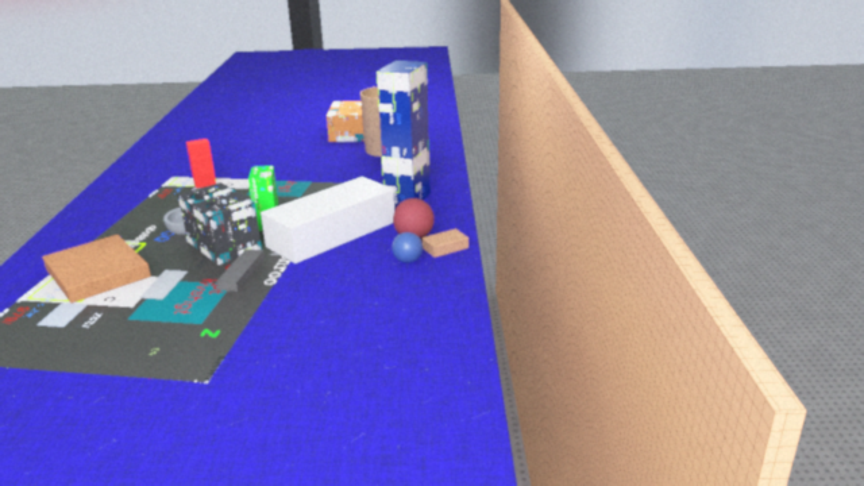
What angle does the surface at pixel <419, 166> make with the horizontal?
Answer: ~90°
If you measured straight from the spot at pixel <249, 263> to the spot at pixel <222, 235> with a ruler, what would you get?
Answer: ~0.06 m
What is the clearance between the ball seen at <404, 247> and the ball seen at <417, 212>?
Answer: ~0.02 m
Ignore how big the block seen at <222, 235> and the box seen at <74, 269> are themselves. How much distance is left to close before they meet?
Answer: ~0.08 m
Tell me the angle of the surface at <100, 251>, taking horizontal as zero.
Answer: ~0°
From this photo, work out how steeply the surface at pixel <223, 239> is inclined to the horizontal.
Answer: ~90°
